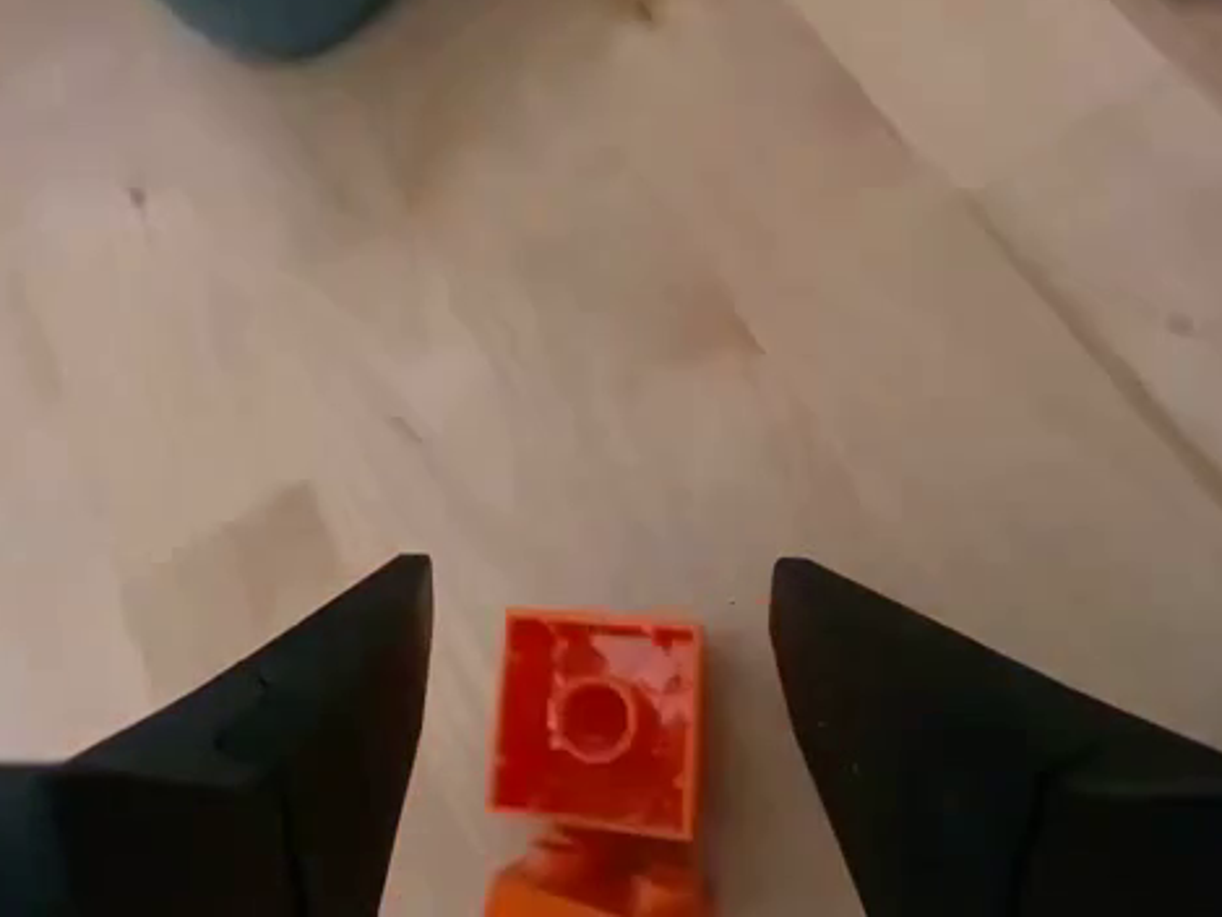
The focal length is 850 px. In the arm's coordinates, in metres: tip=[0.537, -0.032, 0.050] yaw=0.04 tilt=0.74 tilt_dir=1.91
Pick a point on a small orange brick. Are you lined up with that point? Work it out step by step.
Small orange brick: at (595, 722)
Where the gripper would land, going straight down: (638, 630)
Error right in the image: about -0.008 m
Error up in the image: about -0.014 m
Image right, in the arm's axes = (cos(yaw), sin(yaw)) = (cos(0.04), sin(0.04)) = (0.999, 0.040)
Image up, in the arm's axes = (-sin(yaw), cos(yaw)) = (-0.040, 0.999)
Move = error right * image right + error up * image up = -0.008 * (0.999, 0.040) + (-0.014) * (-0.040, 0.999) = (-0.007, -0.014) m
Target = tip + move = (0.537, -0.032) + (-0.007, -0.014) = (0.530, -0.046) m
Distance to move = sqrt((-0.007)^2 + (-0.014)^2) = 0.016 m
Lined up (within 0.02 m)? 0.016 < 0.02, so yes
